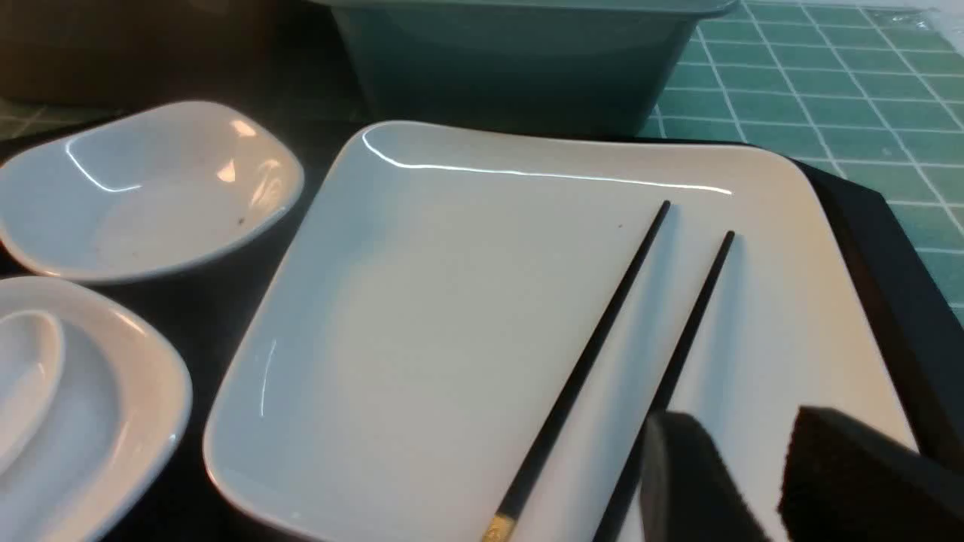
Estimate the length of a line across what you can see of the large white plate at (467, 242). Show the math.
Actual span ~ 24.4 cm
Edges: (248, 331), (870, 331)
Span in pixels = 870 - 248 = 622 px
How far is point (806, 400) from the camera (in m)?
0.261
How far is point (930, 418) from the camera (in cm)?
23.9
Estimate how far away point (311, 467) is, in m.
0.227
